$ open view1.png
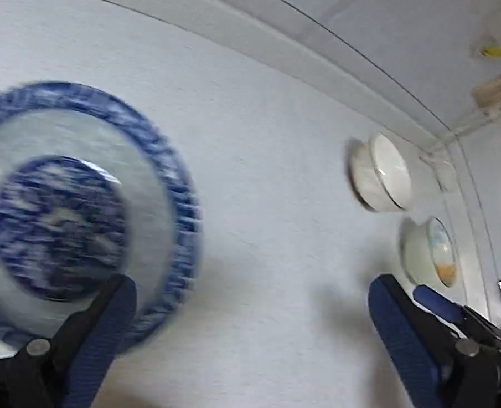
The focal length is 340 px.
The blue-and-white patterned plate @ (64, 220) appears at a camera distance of 21 cm.
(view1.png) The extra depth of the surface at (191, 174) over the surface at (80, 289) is 9 cm.
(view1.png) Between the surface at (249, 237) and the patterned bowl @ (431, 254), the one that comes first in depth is the surface at (249, 237).
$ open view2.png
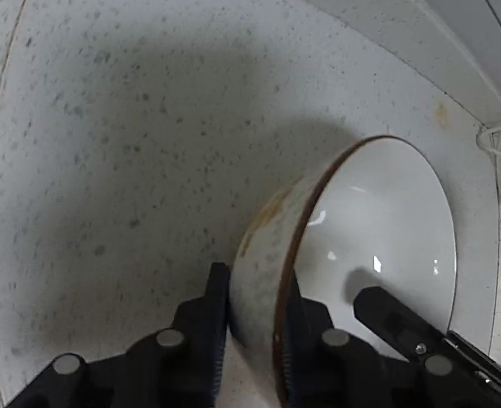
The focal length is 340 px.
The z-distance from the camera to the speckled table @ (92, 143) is 10 cm.
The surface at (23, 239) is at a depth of 8 cm.
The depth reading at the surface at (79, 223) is 10 cm.
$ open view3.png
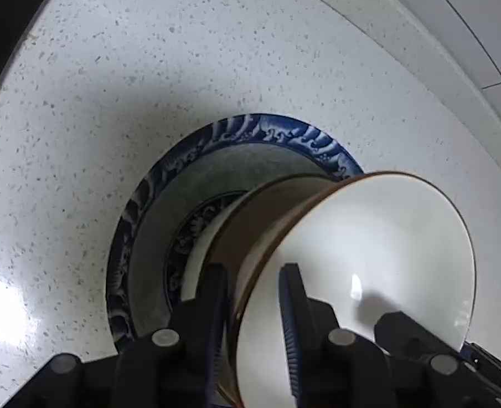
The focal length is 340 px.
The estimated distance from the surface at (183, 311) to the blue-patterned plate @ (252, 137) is 10 cm.
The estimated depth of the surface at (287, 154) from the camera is 19 cm.
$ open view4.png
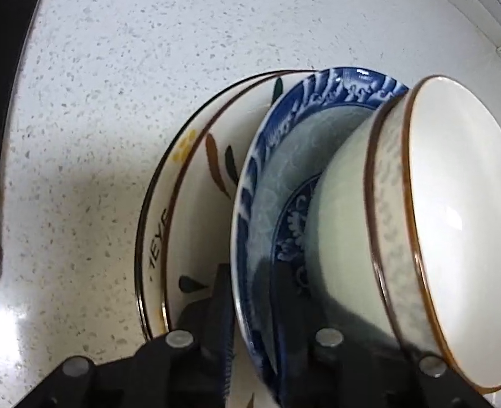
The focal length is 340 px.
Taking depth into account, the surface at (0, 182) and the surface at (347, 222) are 14 cm apart.
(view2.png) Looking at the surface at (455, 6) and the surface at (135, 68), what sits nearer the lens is the surface at (135, 68).
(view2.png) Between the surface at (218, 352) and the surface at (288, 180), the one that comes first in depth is the surface at (218, 352).
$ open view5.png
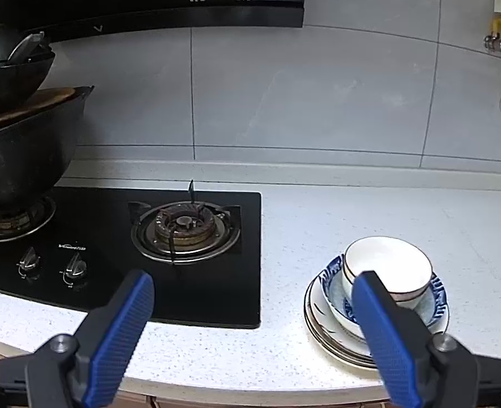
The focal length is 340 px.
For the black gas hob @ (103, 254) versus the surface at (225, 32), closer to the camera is the black gas hob @ (103, 254).
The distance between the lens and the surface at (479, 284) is 49 cm.
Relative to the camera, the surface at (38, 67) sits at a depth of 47 cm.
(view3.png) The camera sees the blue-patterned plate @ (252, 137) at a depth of 17 cm.
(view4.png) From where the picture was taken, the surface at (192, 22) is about 19 cm away.
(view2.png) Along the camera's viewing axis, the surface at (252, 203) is 14 cm out.
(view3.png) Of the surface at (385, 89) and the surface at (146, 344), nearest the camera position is the surface at (146, 344).
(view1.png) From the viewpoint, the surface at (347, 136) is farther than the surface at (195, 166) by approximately 21 cm.
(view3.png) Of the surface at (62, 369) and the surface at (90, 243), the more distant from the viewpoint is the surface at (90, 243).
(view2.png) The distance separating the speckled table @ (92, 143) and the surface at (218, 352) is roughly 7 cm.
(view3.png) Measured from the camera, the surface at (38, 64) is 15 cm away.
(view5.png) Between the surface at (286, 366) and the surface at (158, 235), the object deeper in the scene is the surface at (158, 235).
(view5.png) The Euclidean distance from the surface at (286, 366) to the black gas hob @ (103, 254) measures 37 cm.
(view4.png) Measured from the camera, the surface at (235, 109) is 13 cm away.
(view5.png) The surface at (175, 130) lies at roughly 81 cm from the camera.
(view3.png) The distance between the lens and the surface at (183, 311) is 9 cm.
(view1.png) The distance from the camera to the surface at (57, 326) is 18 cm.
